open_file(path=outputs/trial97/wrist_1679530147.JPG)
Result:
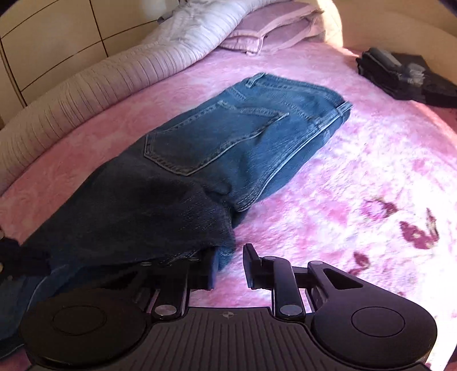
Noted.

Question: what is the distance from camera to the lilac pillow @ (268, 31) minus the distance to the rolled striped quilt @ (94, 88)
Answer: 8.5 centimetres

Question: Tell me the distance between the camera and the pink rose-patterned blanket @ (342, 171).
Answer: 21.3 centimetres

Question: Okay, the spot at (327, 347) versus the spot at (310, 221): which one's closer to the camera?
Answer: The spot at (327, 347)

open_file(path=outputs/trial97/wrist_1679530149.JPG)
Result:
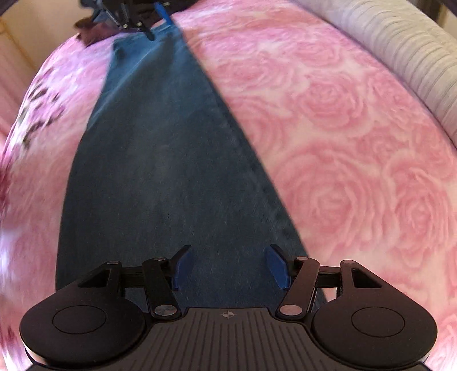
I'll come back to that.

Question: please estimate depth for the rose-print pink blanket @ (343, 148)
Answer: 20.8 centimetres

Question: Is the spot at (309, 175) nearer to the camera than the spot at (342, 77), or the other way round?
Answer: The spot at (309, 175)

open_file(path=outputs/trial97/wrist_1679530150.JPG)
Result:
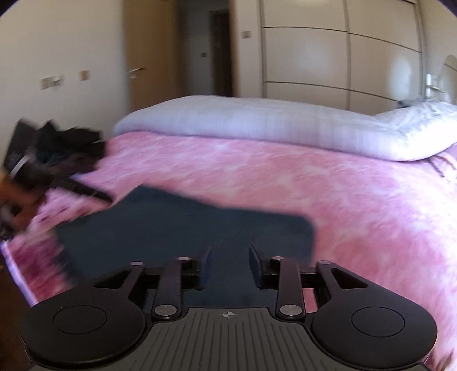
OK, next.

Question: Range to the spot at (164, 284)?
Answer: 7.3 centimetres

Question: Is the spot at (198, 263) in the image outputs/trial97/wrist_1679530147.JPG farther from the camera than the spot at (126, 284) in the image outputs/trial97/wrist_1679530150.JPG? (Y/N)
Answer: Y

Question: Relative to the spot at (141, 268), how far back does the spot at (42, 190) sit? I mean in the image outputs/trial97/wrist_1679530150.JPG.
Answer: 17.5 centimetres

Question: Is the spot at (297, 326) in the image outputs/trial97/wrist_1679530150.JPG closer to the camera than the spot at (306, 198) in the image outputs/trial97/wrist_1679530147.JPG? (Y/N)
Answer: Y

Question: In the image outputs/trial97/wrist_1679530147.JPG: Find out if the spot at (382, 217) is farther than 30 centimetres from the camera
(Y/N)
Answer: N

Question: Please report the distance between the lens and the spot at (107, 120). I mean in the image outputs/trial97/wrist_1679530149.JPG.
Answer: 24.6 centimetres

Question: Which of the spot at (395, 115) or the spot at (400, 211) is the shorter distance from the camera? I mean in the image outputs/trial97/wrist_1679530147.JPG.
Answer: The spot at (400, 211)

